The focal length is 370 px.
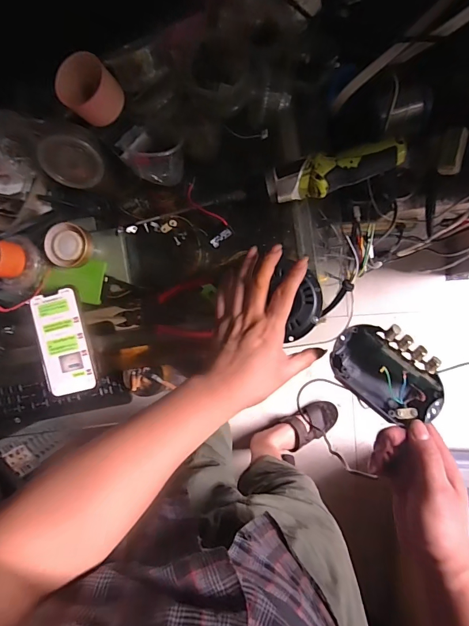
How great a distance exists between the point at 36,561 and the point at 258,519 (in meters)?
0.323

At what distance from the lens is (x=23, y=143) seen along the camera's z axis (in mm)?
484

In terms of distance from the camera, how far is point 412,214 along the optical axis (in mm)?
658

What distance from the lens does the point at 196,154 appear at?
513 millimetres

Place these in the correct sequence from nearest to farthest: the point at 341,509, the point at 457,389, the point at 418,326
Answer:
1. the point at 341,509
2. the point at 418,326
3. the point at 457,389

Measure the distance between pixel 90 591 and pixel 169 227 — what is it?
43.0cm

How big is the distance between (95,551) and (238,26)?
2.115ft

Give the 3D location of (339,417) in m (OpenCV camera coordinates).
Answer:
(0.383, 0.381, 1.342)

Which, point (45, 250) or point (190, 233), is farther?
point (190, 233)

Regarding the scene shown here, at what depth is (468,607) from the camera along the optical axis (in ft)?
1.083

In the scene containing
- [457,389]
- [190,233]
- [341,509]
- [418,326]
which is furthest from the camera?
[457,389]

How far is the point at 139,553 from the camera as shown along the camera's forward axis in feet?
1.369

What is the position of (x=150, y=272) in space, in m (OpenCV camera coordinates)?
(-0.150, -0.071, 0.657)

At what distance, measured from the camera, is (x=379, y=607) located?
109.5 cm

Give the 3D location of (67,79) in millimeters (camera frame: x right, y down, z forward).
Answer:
(-201, -280, 442)

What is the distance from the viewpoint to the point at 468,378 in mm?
1545

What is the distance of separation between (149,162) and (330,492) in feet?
3.916

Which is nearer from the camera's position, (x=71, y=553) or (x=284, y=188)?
(x=71, y=553)

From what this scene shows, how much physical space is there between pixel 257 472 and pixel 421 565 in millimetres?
617

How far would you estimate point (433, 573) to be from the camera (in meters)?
0.352

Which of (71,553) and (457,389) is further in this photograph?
(457,389)

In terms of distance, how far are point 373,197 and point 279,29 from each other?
0.269 meters

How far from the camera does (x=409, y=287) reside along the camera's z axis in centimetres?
133.8
